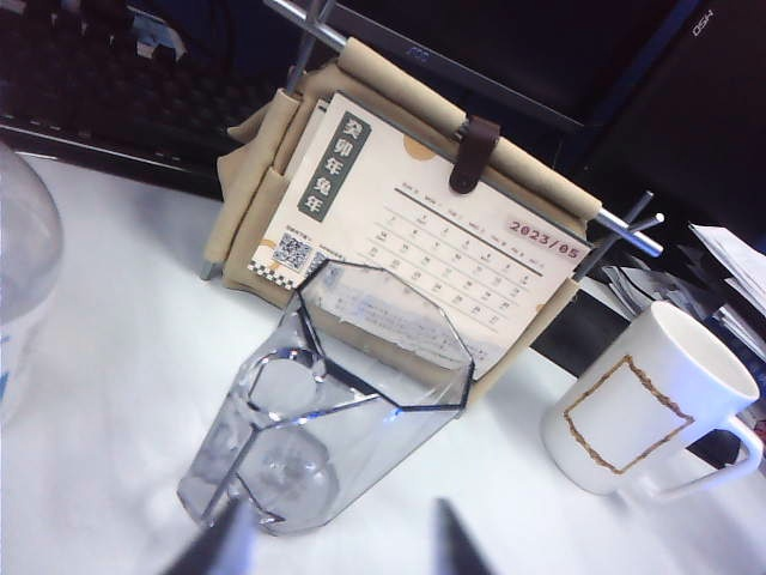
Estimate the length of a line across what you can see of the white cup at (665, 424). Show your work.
Real span ≈ 13.2 cm
Opposite edges: (598, 492), (734, 356)
Span in pixels = √((734 - 598)² + (492 - 356)²) = 192 px
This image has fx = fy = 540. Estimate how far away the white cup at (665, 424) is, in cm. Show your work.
Distance from the camera = focal length · real span / span in pixels = 540 · 13.2 / 192 = 37.1 cm
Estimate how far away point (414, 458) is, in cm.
32.2
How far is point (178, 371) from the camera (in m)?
0.28
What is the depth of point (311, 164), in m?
0.30
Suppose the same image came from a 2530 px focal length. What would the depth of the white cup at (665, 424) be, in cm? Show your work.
Distance from the camera = focal length · real span / span in pixels = 2530 · 13.2 / 192 = 173.9 cm
